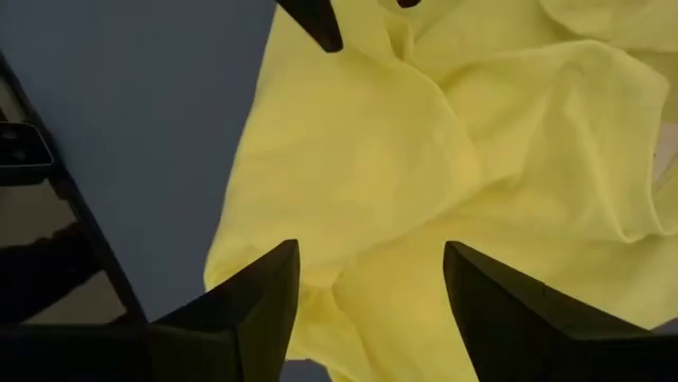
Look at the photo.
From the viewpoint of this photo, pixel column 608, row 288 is 197 millimeters away.
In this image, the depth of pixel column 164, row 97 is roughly 270 millimeters.
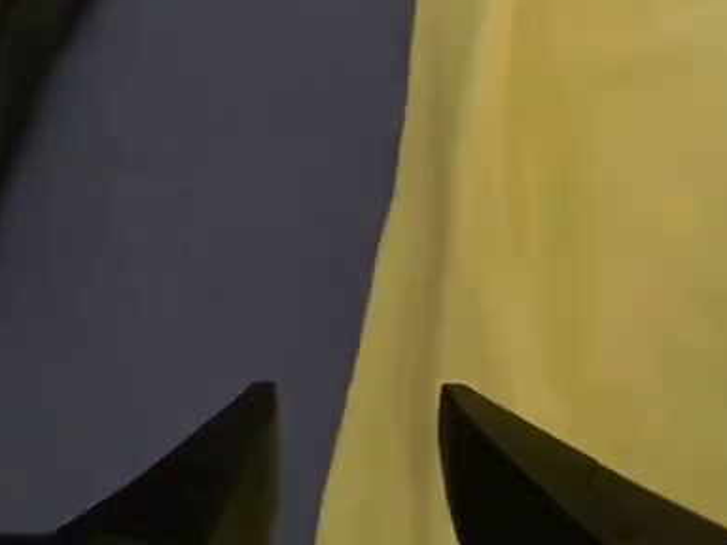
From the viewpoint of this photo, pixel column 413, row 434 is 155 millimeters away.
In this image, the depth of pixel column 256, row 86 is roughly 158 millimeters.
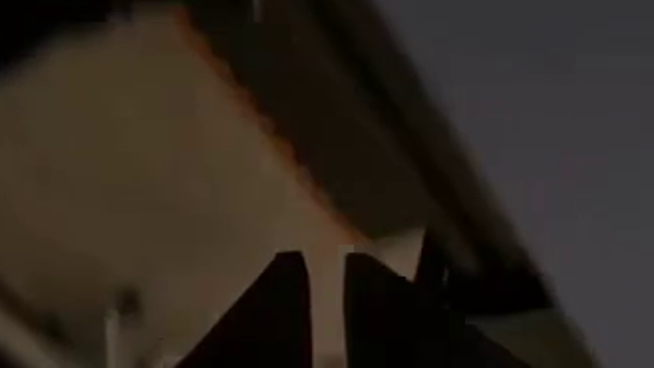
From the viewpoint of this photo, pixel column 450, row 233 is 179 millimeters away.
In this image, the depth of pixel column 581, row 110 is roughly 146 millimeters.
